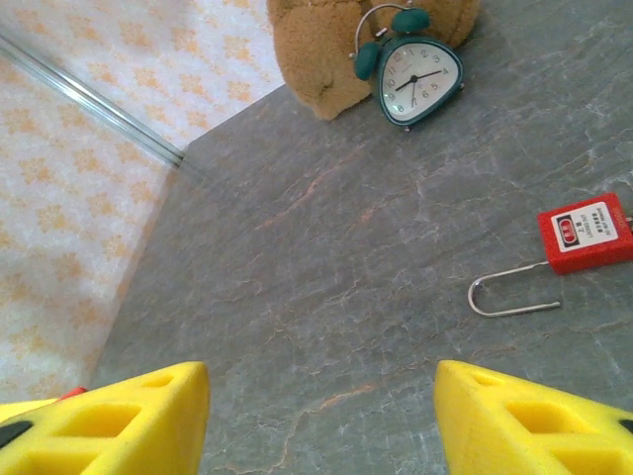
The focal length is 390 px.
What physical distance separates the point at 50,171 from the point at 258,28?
485mm

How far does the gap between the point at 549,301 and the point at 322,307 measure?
7.72 inches

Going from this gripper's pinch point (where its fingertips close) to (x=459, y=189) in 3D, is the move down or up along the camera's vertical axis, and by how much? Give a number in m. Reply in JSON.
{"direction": "up", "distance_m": 0.074}

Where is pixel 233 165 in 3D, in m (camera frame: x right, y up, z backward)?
(-0.151, 0.120, -0.675)

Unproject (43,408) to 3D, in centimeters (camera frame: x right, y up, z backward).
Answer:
(-5.0, -3.1, -6.9)

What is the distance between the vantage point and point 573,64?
321mm

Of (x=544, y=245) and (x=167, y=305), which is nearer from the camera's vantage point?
(x=544, y=245)

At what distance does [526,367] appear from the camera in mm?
239

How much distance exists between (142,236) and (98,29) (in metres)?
0.40

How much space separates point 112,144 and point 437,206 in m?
0.76

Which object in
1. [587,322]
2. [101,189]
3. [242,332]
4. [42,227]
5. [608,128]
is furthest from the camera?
[101,189]

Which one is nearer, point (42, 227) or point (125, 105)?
point (42, 227)

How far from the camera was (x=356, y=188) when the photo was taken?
42.8 cm

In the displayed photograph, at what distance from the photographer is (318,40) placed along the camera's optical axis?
0.43 m

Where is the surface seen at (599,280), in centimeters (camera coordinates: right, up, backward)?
(17.2, -2.8, -23.6)

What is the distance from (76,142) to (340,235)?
665 mm

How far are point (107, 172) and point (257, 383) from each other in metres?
0.65

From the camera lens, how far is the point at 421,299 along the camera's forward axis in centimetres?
31.1

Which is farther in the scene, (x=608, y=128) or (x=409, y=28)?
(x=409, y=28)

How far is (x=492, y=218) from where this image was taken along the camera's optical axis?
0.30 metres

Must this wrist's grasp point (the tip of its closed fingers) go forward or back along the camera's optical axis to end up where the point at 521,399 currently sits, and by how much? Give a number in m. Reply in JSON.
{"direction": "back", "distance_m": 0.023}

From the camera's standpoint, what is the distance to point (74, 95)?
2.549ft

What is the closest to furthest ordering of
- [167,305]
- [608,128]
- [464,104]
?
[608,128]
[464,104]
[167,305]

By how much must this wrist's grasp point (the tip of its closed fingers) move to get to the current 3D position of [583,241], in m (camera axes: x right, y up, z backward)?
(0.160, 0.031, -0.140)

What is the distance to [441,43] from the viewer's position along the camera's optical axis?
35.5 centimetres

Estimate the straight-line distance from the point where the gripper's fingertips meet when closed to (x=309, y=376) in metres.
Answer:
0.27

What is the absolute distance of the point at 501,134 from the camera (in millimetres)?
335
